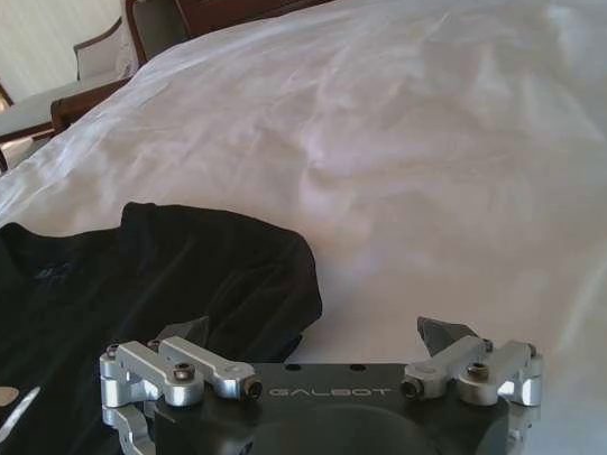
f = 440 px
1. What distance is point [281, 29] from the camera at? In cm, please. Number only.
104.8
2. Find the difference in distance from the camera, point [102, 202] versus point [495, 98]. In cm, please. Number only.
9.4
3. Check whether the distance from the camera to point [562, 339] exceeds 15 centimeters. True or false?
True
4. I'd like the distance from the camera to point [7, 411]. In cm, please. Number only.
28.0
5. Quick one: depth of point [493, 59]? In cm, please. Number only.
49.9
